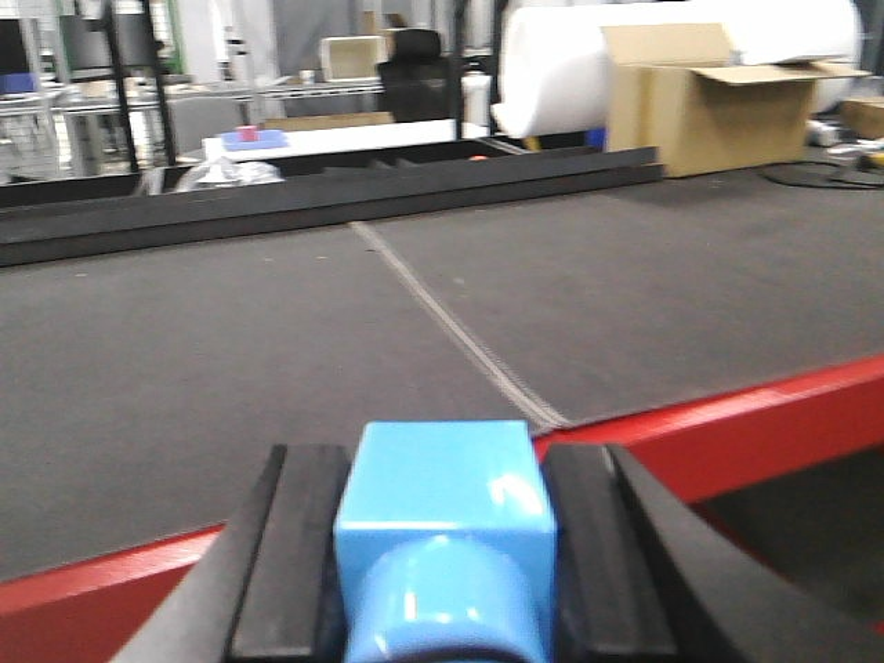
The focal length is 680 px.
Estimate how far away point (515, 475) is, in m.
0.096
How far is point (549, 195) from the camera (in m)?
1.493
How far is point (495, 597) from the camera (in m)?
0.078
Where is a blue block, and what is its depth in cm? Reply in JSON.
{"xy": [446, 524], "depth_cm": 8.6}
